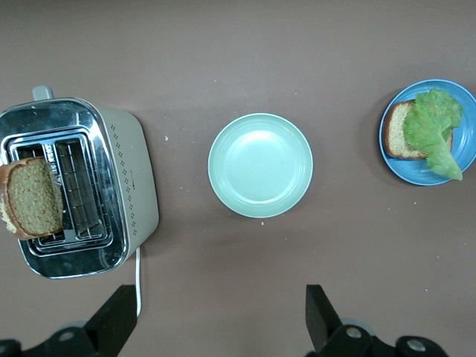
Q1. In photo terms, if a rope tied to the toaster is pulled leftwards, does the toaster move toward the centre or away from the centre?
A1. away from the centre

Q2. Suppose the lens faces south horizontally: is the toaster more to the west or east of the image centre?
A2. east

